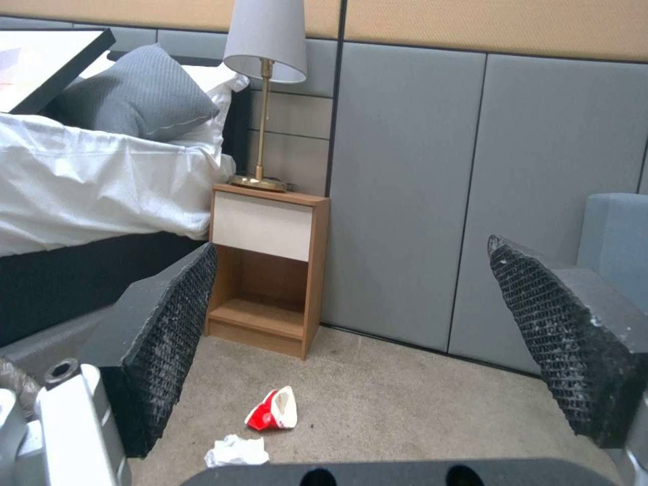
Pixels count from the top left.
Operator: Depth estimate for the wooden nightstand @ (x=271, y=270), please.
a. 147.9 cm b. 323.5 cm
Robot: a
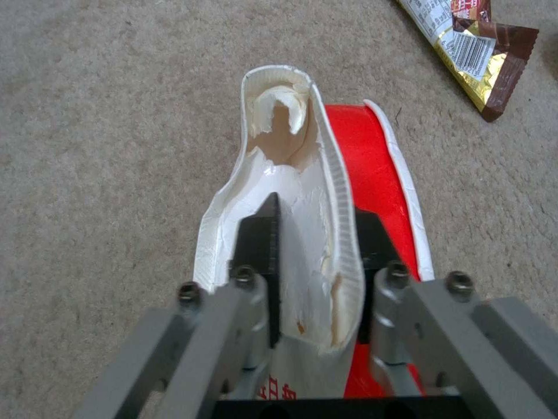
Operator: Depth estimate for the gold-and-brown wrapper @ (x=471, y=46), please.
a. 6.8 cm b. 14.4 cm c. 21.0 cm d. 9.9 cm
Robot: c
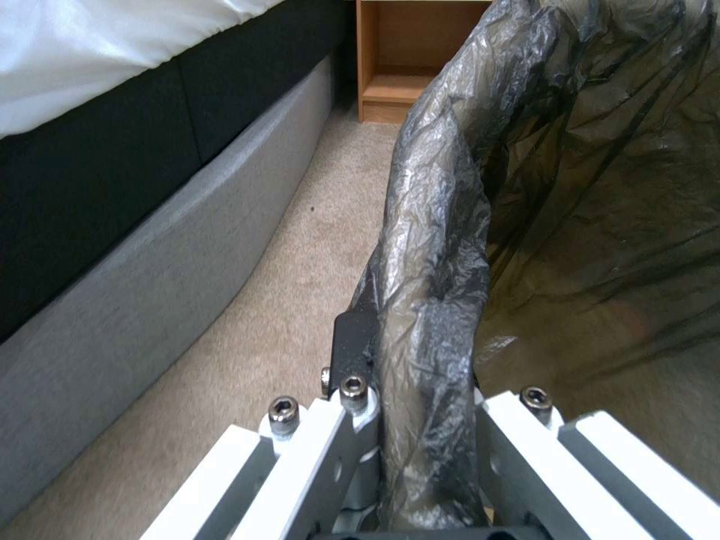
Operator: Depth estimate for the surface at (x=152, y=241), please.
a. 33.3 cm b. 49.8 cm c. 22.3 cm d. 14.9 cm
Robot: b
